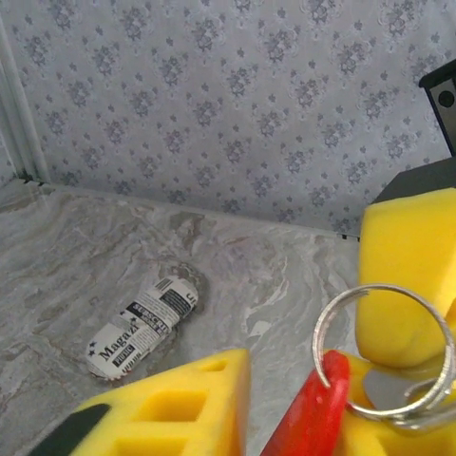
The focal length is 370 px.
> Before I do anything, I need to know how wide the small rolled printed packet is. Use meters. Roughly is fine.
0.06 metres
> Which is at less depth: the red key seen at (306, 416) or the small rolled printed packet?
the red key
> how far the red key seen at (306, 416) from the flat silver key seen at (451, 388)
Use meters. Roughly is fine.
0.03 metres
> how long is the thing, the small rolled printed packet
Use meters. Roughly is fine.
0.16 metres
